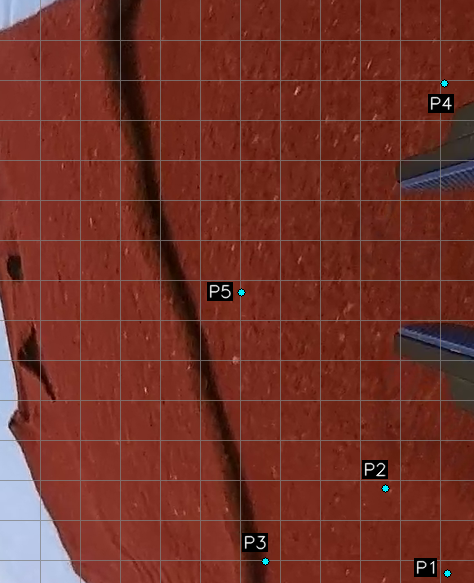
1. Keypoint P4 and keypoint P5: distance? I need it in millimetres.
That's roughly 131 mm.
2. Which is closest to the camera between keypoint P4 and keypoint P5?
keypoint P4
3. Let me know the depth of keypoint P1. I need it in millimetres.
It's 211 mm away.
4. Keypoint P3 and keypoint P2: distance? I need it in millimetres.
They're about 107 mm apart.
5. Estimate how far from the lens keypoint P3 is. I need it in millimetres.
The camera is 277 mm from keypoint P3.
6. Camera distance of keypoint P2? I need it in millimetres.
219 mm from the camera.
